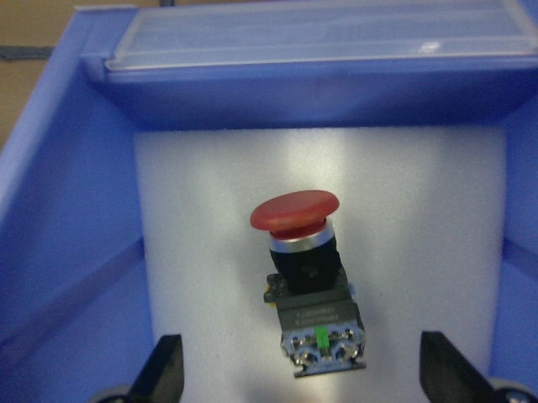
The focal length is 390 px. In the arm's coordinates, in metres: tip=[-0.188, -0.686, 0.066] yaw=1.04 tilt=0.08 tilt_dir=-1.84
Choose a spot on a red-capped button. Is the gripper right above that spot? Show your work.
Red-capped button: at (306, 263)
Spot straight below the gripper: (299, 322)
Offset right in the picture ~ 0.004 m
Offset up in the picture ~ 0.028 m
Picture right, in the arm's axes = (cos(yaw), sin(yaw)) = (cos(1.04), sin(1.04)) = (0.506, 0.862)
Picture up, in the arm's axes = (-sin(yaw), cos(yaw)) = (-0.862, 0.506)
Move = offset right * picture right + offset up * picture up = 0.004 * (0.506, 0.862) + 0.028 * (-0.862, 0.506) = (-0.022, 0.018) m
Goal = tip + move = (-0.188, -0.686) + (-0.022, 0.018) = (-0.210, -0.668) m
Length of the move = sqrt((-0.022)**2 + 0.018**2) = 0.028 m
Lined up (within 0.02 m)? 0.028 >= 0.02, so no
